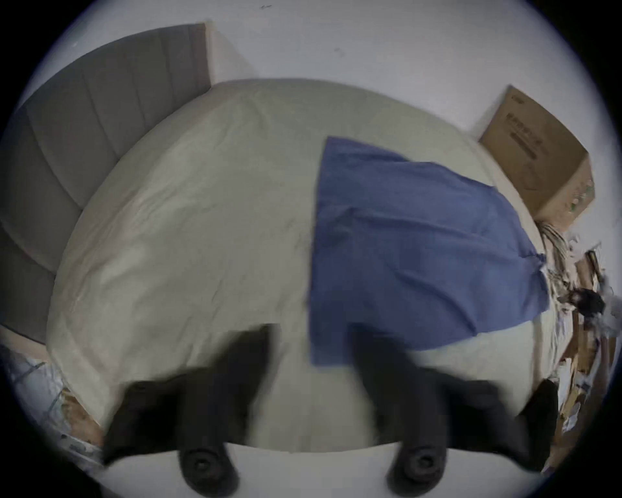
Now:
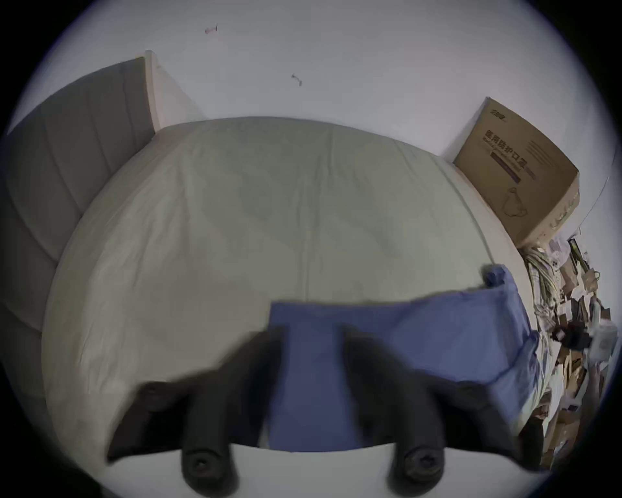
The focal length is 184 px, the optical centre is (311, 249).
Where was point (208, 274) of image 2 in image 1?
[280, 140]
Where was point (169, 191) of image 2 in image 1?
[243, 109]
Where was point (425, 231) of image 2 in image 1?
[439, 158]
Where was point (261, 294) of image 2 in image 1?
[318, 150]
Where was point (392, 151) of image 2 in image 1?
[419, 115]
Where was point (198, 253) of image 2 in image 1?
[272, 132]
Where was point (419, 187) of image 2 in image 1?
[438, 138]
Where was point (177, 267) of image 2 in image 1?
[256, 137]
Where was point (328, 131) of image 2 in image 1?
[365, 93]
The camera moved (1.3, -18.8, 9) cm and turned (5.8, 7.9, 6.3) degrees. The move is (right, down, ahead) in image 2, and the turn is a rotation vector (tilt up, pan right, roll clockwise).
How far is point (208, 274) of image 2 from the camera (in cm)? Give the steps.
Same point in image 1: (280, 140)
Lens distortion: too large to triangulate
Depth by eye: about 20.6 cm
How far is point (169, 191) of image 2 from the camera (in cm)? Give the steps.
Same point in image 1: (243, 109)
Lens distortion: too large to triangulate
Depth by eye: about 27.9 cm
